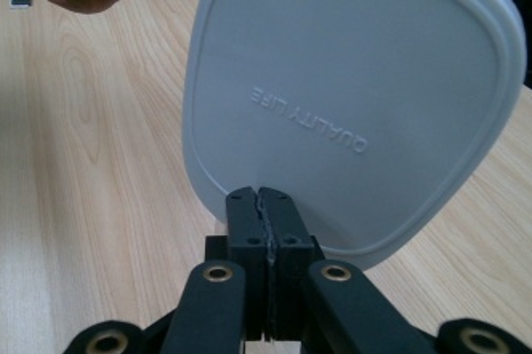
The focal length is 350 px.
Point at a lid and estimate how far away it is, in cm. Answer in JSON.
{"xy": [351, 93], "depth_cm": 8.5}
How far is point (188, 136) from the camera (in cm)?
13.1
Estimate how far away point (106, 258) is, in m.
0.216
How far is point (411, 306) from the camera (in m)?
0.214
